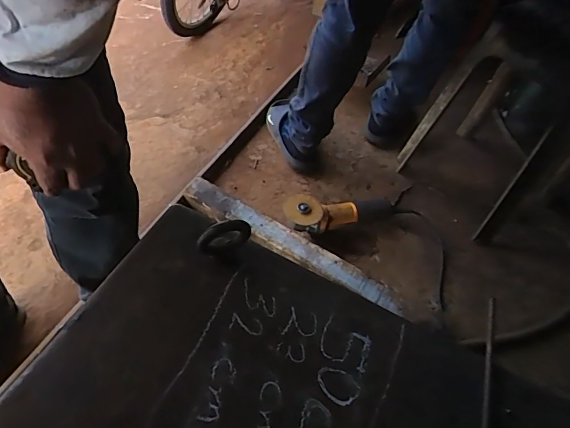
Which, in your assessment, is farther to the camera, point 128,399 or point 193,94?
point 193,94

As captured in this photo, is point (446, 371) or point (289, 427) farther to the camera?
point (446, 371)

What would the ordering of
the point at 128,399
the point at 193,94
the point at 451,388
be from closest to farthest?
1. the point at 128,399
2. the point at 451,388
3. the point at 193,94

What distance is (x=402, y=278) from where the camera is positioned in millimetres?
1005

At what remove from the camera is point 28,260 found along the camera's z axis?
899 millimetres

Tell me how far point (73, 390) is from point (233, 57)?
1.381 meters

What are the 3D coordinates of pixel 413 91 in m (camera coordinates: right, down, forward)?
(0.346, -0.329, 1.100)

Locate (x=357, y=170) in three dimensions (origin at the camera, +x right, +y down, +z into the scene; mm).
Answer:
(213, -128, 1193)

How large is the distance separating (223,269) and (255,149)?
87.4 cm

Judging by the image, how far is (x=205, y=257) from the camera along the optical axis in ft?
1.013

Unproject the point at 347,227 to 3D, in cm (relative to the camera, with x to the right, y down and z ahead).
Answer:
(15.5, 3.4, 101.2)

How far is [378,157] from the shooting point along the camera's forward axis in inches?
49.20

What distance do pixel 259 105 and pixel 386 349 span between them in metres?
1.068

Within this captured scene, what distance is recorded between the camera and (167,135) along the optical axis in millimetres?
1192

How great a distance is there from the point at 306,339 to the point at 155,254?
12.7 cm

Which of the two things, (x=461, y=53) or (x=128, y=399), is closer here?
(x=128, y=399)

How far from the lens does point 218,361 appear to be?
27.0 cm

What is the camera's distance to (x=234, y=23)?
1.608 metres

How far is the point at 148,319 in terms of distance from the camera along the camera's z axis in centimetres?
27.7

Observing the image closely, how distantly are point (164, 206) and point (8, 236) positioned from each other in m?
0.356

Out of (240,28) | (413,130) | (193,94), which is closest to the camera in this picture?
(413,130)

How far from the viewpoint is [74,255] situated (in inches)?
24.19

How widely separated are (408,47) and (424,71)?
0.086 metres
